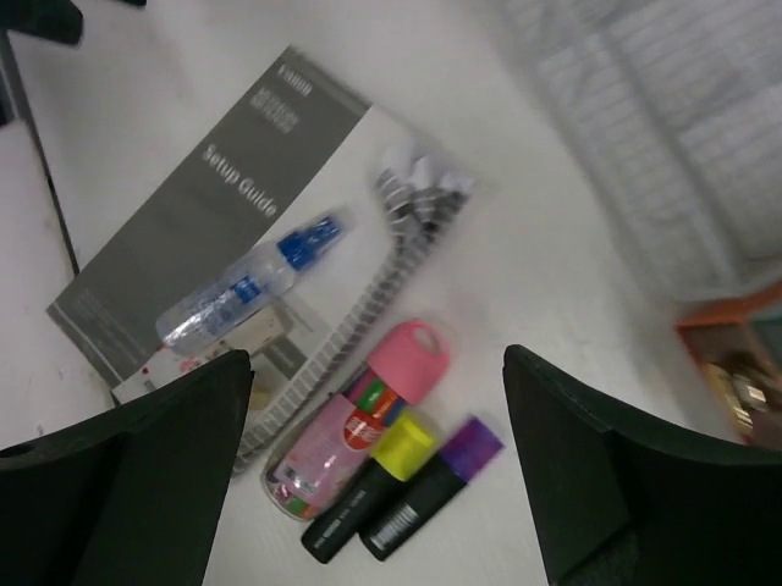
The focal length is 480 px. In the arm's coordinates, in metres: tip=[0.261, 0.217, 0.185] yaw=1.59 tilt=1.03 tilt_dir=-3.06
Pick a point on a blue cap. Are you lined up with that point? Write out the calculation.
Blue cap: at (306, 244)
Spot straight below the gripper: (408, 363)
Offset right in the picture ≈ -0.062 m
Offset up in the picture ≈ 0.073 m
Picture right, in the arm's axes = (cos(yaw), sin(yaw)) = (cos(1.59), sin(1.59)) = (-0.019, 1.000)
Picture up, in the arm's axes = (-sin(yaw), cos(yaw)) = (-1.000, -0.019)
Move = offset right × picture right + offset up × picture up = -0.062 × (-0.019, 1.000) + 0.073 × (-1.000, -0.019) = (-0.072, -0.063) m
Goal = tip + move = (0.261, 0.217) + (-0.072, -0.063) = (0.189, 0.154) m
Length of the move = √((-0.072)² + (-0.063)²) = 0.096 m
Lined up (within 0.02 m)? 0.096 ≥ 0.02, so no
